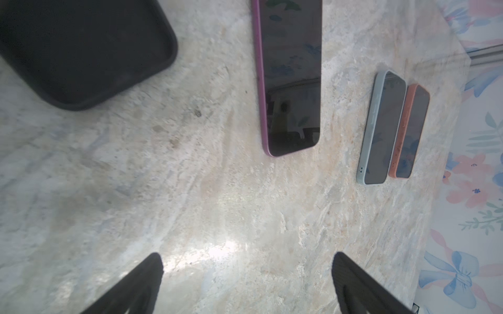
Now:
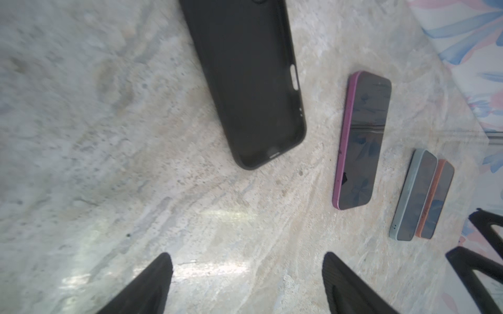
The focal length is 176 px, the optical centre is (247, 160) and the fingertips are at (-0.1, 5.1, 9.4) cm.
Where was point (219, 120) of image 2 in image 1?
out of view
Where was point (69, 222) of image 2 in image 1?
out of view
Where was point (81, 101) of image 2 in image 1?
out of view
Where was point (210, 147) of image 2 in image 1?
out of view
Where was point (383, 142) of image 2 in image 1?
[325, 63]
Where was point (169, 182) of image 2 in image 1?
out of view
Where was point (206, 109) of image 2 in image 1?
out of view
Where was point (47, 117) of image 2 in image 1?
out of view
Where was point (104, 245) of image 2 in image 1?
out of view
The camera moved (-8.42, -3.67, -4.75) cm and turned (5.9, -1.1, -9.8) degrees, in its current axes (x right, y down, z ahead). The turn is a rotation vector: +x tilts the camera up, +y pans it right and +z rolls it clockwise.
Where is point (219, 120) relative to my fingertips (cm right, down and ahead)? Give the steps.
In image 1: out of view, so can't triangulate
Depth by eye ≈ 13.4 cm
Right of the camera = (x - centre x) · depth / focal length = (219 - 247) · 13.4 / 176 = -2.1 cm
Down from the camera = (y - centre y) · depth / focal length = (120 - 160) · 13.4 / 176 = -3.0 cm
Offset = (right, down, depth) - fingertips = (-2.1, -3.0, 13.4) - (-0.1, 5.1, 9.4) = (-2.0, -8.1, 4.0) cm
Between the fingers? no
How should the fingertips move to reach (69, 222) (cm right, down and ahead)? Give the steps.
In image 1: out of view, so can't triangulate
Depth by eye ≈ 10.1 cm
Right of the camera ≈ -10.2 cm
Down from the camera ≈ 3.3 cm
Offset = (right, down, depth) - fingertips = (-10.2, 3.3, 10.1) - (-0.1, 5.1, 9.4) = (-10.1, -1.8, 0.7) cm
Between the fingers? no
